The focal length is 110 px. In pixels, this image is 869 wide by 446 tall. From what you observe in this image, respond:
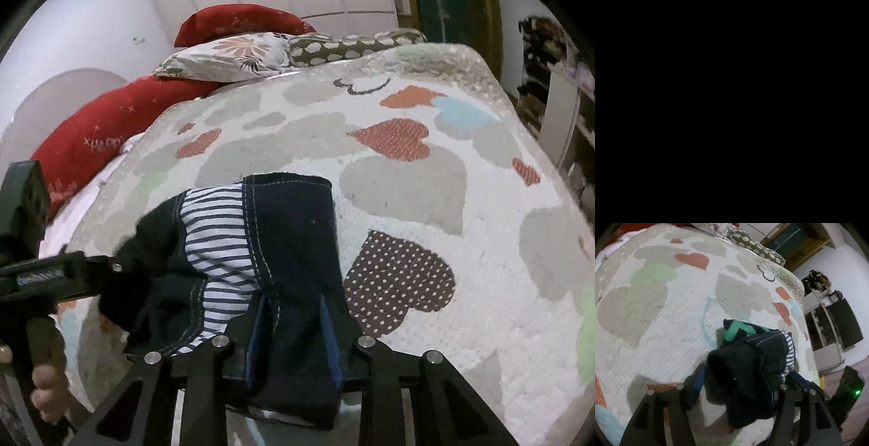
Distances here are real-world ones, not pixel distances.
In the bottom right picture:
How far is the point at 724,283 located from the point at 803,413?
0.780ft

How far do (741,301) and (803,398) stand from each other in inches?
7.58

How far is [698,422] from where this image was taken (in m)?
0.088

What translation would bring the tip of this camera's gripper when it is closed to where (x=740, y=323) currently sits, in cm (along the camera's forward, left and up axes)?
(0.1, -1.2, 5.3)

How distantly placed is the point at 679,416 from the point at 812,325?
180.7 centimetres

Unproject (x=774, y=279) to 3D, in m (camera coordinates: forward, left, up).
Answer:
(0.384, -0.191, 0.258)

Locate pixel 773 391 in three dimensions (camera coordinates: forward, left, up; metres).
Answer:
(0.072, -0.034, -0.043)

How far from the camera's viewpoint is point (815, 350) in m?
1.101

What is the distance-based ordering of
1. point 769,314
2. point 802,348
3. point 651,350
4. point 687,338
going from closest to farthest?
1. point 651,350
2. point 687,338
3. point 769,314
4. point 802,348

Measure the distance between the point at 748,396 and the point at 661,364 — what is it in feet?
0.322

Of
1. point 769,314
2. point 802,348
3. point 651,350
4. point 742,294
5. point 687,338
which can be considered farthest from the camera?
point 802,348

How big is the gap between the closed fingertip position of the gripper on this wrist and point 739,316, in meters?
0.092

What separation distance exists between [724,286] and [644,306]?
0.152m

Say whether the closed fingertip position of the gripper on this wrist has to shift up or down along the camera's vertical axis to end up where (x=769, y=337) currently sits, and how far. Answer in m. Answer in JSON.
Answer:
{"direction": "up", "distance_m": 0.035}

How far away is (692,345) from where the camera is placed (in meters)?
0.122

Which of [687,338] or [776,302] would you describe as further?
[776,302]

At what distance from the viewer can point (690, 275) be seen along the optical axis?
161 millimetres

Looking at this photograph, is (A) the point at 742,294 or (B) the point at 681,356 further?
(A) the point at 742,294

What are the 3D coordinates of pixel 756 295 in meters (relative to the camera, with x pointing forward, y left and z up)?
(0.247, -0.065, 0.111)

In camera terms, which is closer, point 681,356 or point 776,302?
point 681,356

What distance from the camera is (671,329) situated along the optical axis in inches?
4.50

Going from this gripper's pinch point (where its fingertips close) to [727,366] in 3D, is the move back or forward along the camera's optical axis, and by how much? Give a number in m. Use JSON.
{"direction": "back", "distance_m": 0.030}

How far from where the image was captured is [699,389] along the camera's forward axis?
8.5 cm

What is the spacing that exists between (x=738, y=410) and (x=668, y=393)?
8.0cm

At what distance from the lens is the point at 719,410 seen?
0.349ft

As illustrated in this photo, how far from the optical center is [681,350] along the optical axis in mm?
112

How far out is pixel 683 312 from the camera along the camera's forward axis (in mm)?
131
